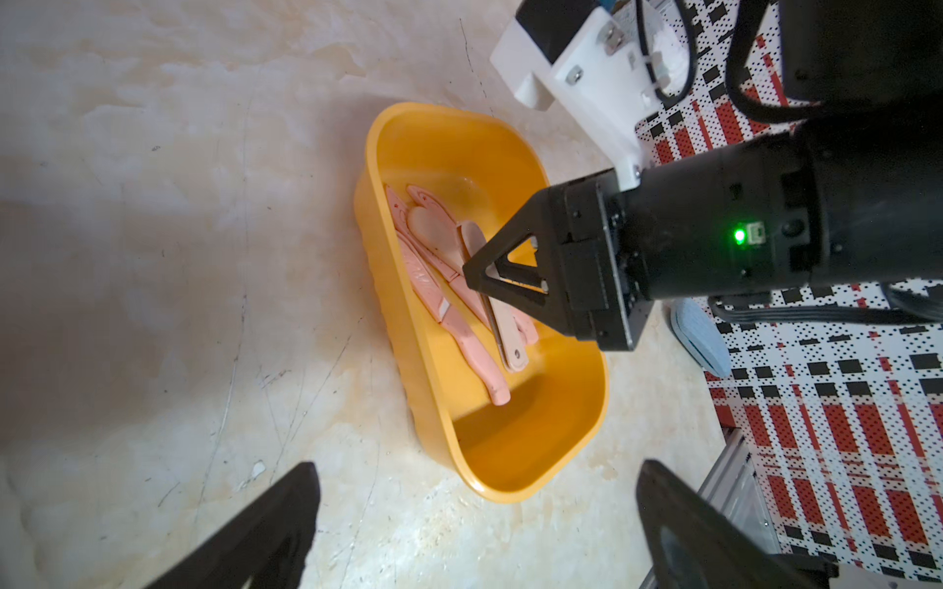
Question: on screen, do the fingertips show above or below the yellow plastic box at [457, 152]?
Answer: The fingertips appear below the yellow plastic box at [457, 152] in the picture.

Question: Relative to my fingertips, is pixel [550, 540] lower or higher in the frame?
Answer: In the frame, pixel [550, 540] appears lower than the fingertips.

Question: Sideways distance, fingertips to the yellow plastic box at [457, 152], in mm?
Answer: Just about 15 millimeters left.

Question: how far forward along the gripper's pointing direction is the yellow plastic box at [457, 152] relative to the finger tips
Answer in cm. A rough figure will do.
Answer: About 24 centimeters along the axis.

